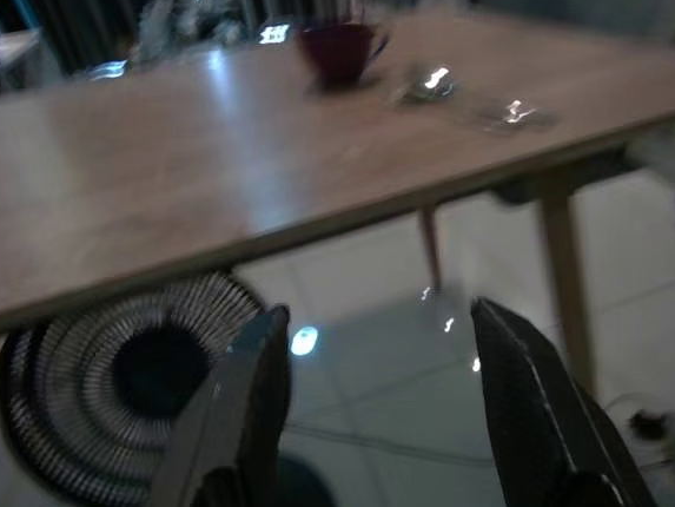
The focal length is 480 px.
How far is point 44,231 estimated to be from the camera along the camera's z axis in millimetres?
381

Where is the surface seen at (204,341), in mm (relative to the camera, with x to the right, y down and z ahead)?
(-167, 111, 610)

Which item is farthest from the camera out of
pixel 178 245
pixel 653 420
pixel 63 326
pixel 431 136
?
pixel 653 420

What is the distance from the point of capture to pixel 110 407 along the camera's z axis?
0.59m

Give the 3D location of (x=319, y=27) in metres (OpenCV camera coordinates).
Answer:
(-0.021, -0.269, 0.575)

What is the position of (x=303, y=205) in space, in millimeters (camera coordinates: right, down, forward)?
(-24, -34, 349)

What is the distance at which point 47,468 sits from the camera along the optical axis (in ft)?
1.82

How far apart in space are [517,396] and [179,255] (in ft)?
0.90

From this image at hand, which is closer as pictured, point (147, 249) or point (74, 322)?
point (147, 249)

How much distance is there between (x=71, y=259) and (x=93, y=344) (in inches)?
10.75

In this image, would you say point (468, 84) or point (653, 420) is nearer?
point (468, 84)

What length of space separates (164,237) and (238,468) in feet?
0.97

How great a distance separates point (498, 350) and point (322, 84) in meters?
0.55

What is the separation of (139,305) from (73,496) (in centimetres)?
23.4

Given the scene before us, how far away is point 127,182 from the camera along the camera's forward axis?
1.424 feet

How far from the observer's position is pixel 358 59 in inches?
21.76

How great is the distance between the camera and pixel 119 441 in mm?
590

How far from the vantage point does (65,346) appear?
55.8 cm

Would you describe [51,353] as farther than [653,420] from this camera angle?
No

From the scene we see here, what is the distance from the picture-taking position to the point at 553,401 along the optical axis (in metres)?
0.07

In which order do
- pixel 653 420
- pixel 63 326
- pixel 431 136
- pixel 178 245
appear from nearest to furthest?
pixel 178 245
pixel 431 136
pixel 63 326
pixel 653 420

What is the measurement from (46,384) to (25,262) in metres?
0.28

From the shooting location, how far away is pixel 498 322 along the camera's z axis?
9.6cm
